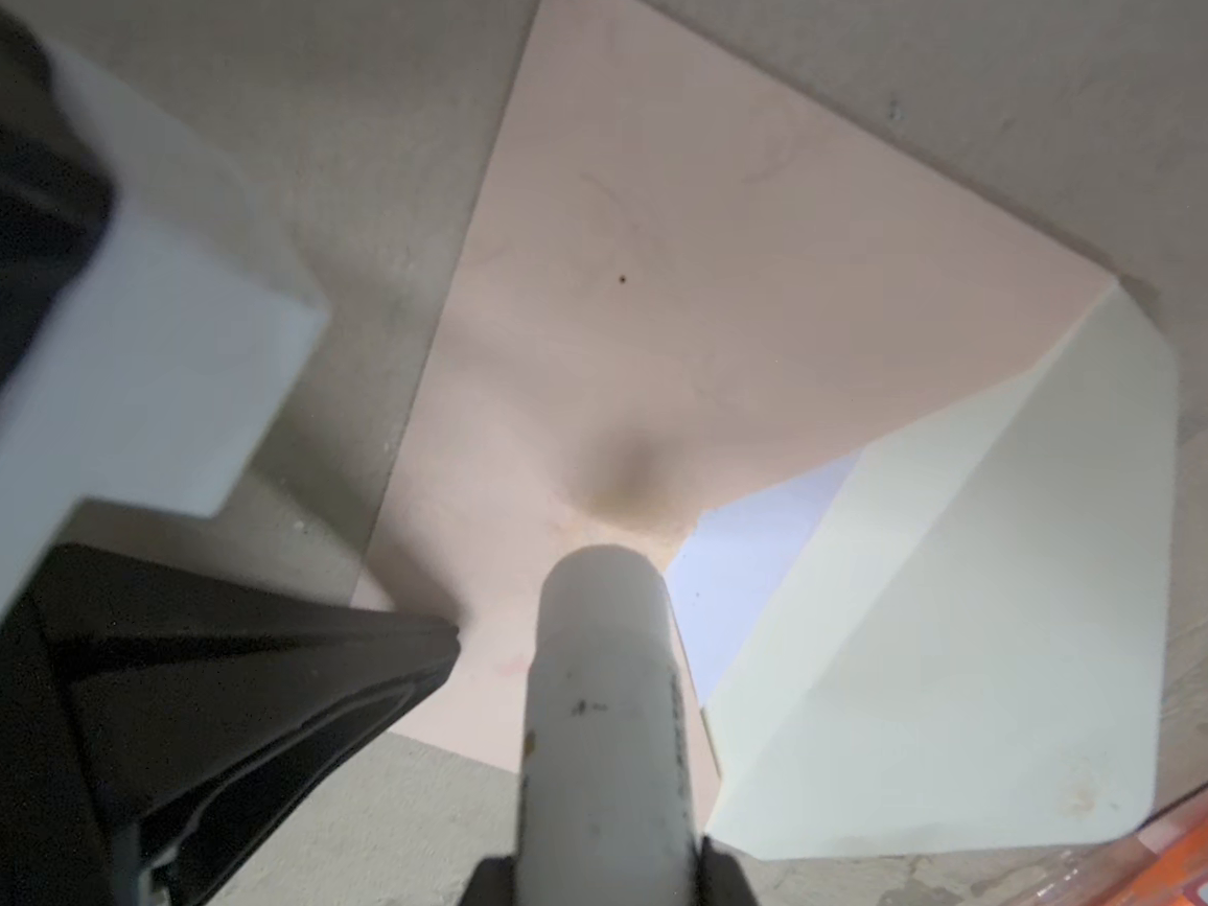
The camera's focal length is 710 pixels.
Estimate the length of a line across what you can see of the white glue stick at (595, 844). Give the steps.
Real span: about 2.2 cm
Edge pixels: (518, 849), (694, 839)
Span in the image = sqrt((694 - 518)^2 + (849 - 839)^2) = 176 px
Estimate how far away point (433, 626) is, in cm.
16.1
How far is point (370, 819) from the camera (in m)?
0.199
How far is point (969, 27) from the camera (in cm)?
11.5
